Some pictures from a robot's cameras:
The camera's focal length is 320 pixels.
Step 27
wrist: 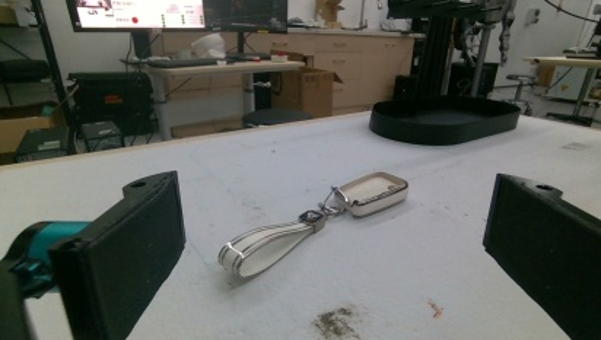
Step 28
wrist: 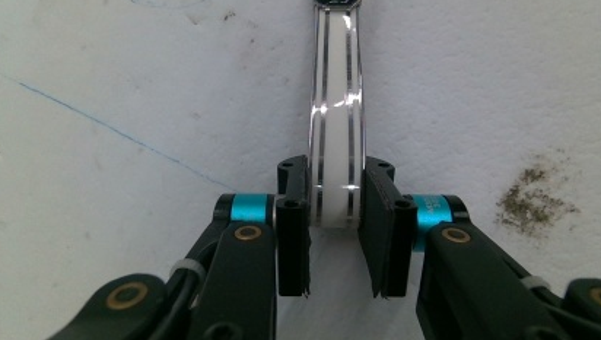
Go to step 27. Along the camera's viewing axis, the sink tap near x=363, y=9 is 3.1 m out.
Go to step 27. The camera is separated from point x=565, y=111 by 3.4 m.
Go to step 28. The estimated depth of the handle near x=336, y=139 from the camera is 0.1 m.
